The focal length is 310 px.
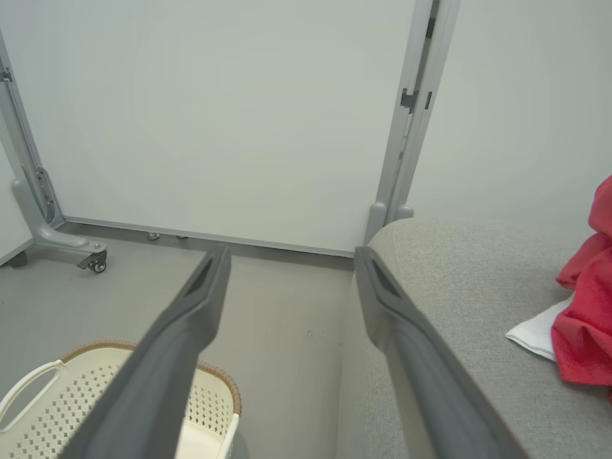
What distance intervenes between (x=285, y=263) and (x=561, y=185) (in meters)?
0.70

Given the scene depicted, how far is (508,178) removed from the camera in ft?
2.44

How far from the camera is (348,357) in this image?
44.3cm

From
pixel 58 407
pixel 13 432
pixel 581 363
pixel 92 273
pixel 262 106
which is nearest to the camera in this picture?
pixel 581 363

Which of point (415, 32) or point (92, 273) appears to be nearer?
point (415, 32)

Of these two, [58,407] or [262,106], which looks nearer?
[58,407]

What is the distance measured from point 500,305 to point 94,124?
3.066 ft

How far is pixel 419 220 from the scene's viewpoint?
512mm

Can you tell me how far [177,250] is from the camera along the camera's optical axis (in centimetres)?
95.4

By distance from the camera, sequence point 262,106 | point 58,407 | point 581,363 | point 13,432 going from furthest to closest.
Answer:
point 262,106 > point 58,407 > point 13,432 > point 581,363

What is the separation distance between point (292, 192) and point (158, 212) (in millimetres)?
405

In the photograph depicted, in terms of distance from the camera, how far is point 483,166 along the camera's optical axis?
73.7cm

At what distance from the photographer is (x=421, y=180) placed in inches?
30.19

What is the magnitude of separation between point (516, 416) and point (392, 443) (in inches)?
3.64

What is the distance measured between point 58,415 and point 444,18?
951 mm

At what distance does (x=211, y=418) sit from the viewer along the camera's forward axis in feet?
1.59

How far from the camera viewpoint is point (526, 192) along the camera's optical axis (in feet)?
2.49

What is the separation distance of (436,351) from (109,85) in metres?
0.90

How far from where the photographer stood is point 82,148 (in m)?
0.80

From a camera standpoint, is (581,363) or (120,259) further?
(120,259)

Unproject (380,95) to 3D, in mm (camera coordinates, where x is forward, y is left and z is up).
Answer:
(685, -159, 288)

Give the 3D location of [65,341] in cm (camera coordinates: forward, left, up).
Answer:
(63.5, 52.5, -24.6)

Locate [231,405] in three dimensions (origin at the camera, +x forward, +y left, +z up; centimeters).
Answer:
(42.9, 10.5, -24.6)
